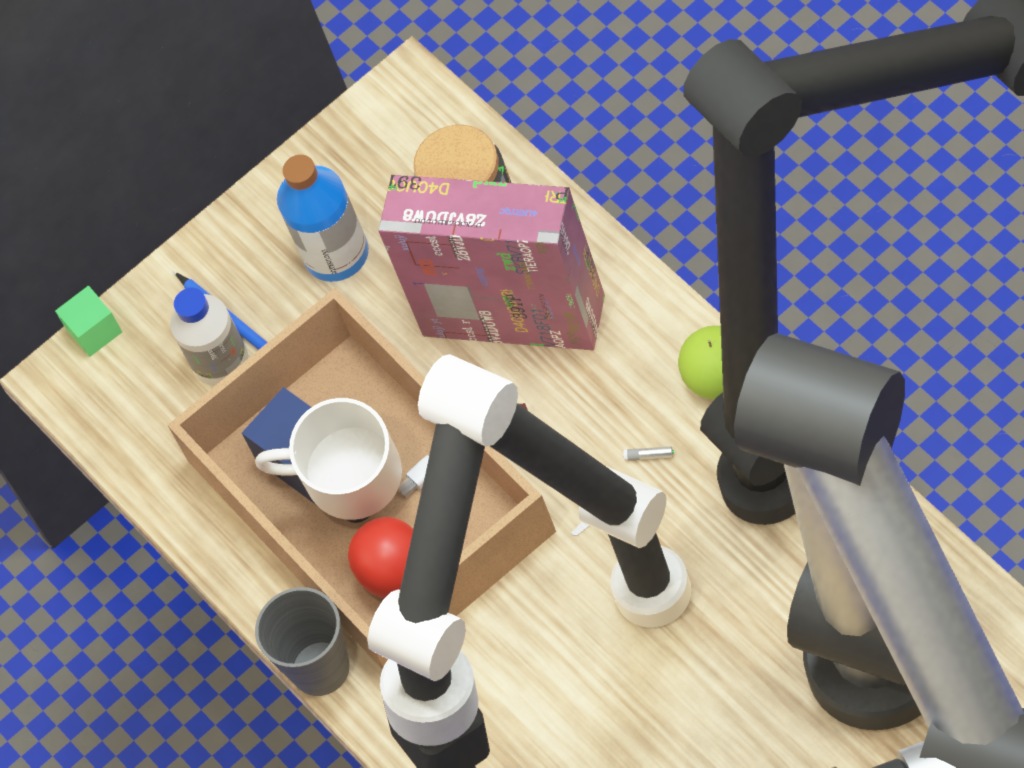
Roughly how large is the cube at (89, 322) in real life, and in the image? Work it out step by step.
Real size ≈ 5.4 cm
Edges: (72, 299), (106, 344)
Size in pixels = √((106 − 72)² + (344 − 299)²) = 56 px
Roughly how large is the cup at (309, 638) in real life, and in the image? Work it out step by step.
Real size ≈ 9.9 cm
Edges: (270, 599), (346, 676)
Size in pixels = √((346 − 270)² + (676 − 599)²) = 108 px
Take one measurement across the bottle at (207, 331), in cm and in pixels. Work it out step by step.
Real size ≈ 5.4 cm
Edges: (180, 347), (231, 319)
Size in pixels = √((231 − 180)² + (347 − 319)²) = 58 px
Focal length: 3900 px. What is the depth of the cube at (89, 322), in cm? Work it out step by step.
Distance = focal length × real size / size in pixels = 3900 × 5.4 / 56 = 376.1 cm
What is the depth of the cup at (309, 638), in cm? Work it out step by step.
Distance = focal length × real size / size in pixels = 3900 × 9.9 / 108 = 357.5 cm
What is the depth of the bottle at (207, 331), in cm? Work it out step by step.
Distance = focal length × real size / size in pixels = 3900 × 5.4 / 58 = 363.1 cm
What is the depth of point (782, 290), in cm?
441.3
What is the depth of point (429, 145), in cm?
358.7
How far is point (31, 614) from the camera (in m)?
4.395
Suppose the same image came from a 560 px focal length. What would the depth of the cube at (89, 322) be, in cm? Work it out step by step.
Distance = focal length × real size / size in pixels = 560 × 5.4 / 56 = 54.0 cm
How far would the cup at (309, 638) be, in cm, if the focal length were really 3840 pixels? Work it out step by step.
Distance = focal length × real size / size in pixels = 3840 × 9.9 / 108 = 352.0 cm
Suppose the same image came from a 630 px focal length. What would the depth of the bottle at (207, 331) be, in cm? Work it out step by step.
Distance = focal length × real size / size in pixels = 630 × 5.4 / 58 = 58.7 cm
